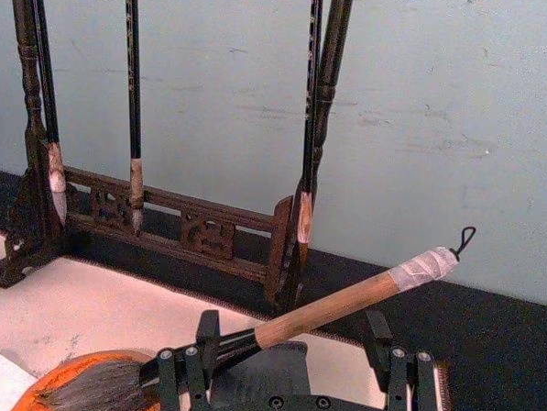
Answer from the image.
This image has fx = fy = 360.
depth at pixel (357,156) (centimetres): 40.3
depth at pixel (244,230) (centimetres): 48.2
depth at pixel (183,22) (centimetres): 40.7
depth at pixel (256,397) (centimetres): 20.9
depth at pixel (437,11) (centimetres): 33.2
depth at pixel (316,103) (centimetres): 22.7
